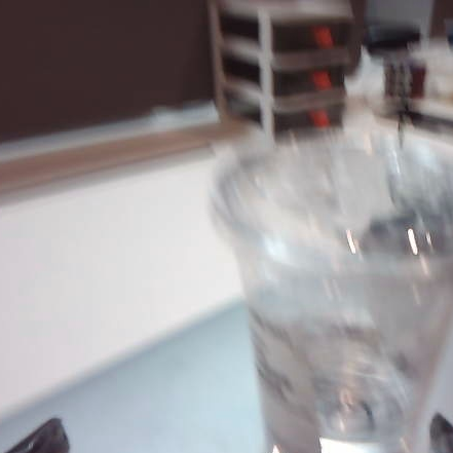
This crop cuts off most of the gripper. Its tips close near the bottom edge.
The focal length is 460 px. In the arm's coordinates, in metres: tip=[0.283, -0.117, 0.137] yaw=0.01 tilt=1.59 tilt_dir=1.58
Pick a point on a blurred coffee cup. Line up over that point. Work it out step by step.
Blurred coffee cup: at (353, 308)
Going straight down, the gripper lands: below the image
Gap right in the image: about 0.027 m
Gap up in the image: about 0.043 m
Image right, in the arm's axes = (cos(yaw), sin(yaw)) = (cos(0.01), sin(0.01)) = (1.000, 0.010)
Image up, in the arm's axes = (-sin(yaw), cos(yaw)) = (-0.010, 1.000)
Move = gap right * image right + gap up * image up = 0.027 * (1.000, 0.010) + 0.043 * (-0.010, 1.000) = (0.027, 0.043) m
New position = tip + move = (0.283, -0.117) + (0.027, 0.043) = (0.310, -0.074) m
Length of the move = sqrt(0.027^2 + 0.043^2) = 0.051 m
Already lined up (within 0.02 m)? 0.051 >= 0.02, so no
